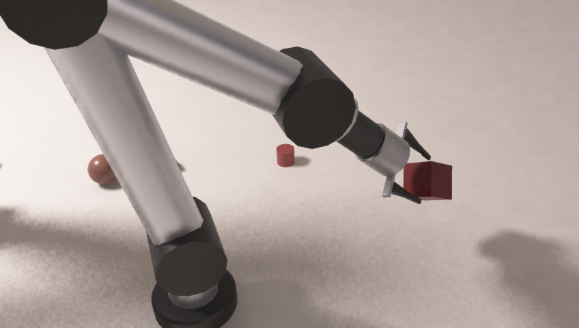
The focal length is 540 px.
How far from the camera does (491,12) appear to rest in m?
2.031

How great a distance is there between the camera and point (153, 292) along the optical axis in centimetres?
89.2

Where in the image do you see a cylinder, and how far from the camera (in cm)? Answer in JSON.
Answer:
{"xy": [285, 155], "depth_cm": 121.8}

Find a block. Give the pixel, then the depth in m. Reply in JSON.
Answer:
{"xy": [429, 180], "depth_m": 0.903}

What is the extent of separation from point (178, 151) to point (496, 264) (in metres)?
0.751

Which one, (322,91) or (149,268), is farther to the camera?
(149,268)

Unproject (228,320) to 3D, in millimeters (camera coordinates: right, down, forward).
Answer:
(-99, 253, 877)

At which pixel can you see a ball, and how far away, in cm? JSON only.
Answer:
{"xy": [100, 170], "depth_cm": 116.0}

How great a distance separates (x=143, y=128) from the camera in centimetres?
67.1

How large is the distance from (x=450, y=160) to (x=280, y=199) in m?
0.406

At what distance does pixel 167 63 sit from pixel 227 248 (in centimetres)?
47.2

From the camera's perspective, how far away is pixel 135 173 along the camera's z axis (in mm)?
694

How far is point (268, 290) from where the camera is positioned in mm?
932

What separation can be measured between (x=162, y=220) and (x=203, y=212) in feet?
0.342

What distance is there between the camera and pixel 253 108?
4.817 ft

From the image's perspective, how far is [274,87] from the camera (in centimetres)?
69.9

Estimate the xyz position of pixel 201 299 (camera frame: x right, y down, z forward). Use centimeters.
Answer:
(-13.9, 21.4, 85.3)

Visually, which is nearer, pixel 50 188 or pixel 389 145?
pixel 389 145

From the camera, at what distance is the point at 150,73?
1676 millimetres

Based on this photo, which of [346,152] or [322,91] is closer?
[322,91]
